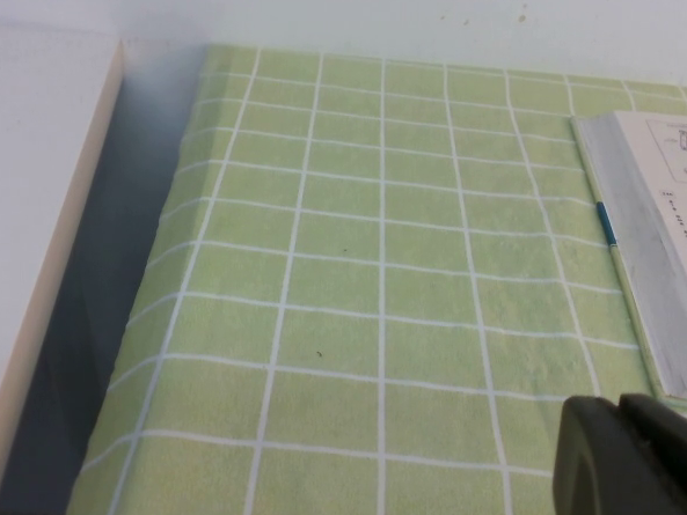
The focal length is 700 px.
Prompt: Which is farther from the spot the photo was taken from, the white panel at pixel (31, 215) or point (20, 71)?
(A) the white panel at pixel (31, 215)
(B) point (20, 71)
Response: B

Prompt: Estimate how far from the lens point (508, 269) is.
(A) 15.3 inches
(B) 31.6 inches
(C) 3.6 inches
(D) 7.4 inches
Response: A

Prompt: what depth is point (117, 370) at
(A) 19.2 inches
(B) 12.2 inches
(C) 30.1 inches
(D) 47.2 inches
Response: B

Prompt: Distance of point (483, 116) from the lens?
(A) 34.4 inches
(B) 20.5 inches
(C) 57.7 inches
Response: B

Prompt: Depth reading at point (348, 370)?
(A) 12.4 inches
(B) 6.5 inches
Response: A

